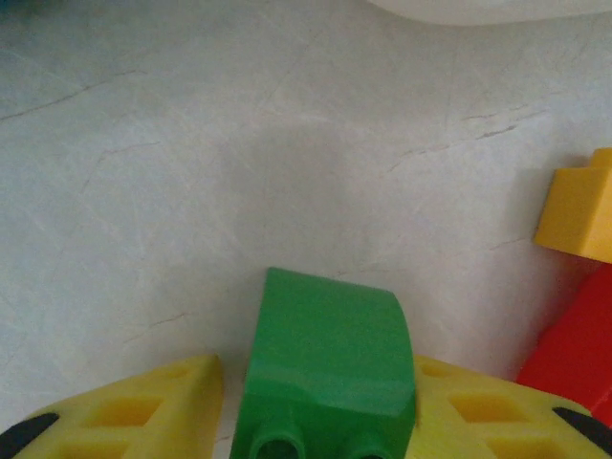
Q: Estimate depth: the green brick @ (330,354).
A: 7.1 cm.
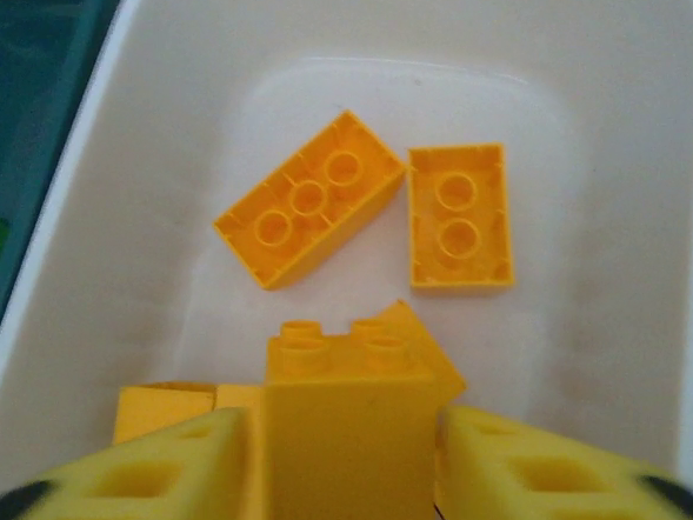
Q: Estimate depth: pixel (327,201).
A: 15.9 cm.
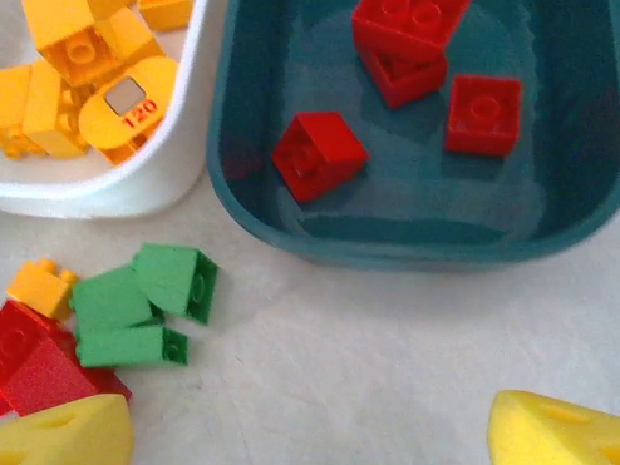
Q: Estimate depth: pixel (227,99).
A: 21.1 cm.
